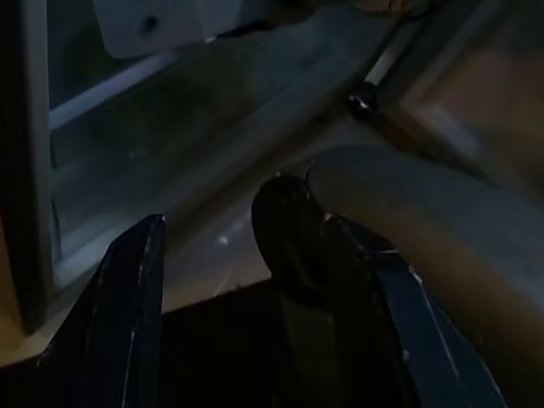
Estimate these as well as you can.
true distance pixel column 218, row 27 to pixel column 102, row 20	5.6 cm
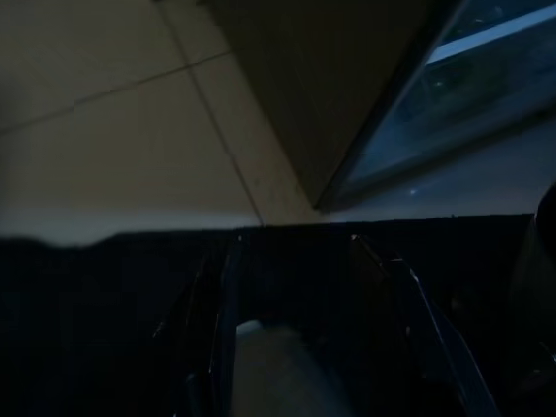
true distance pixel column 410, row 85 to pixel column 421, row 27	6.5 cm
